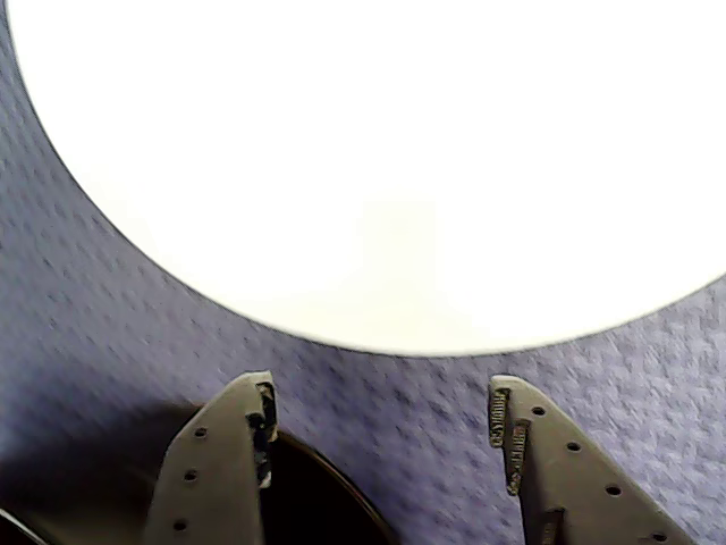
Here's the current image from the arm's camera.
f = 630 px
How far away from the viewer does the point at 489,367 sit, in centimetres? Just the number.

15.7

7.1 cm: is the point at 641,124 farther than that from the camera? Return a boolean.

True

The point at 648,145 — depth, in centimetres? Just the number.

13.3

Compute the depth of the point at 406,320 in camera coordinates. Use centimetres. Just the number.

15.9

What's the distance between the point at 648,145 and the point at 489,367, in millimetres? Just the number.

68

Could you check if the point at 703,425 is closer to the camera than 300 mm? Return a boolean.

True

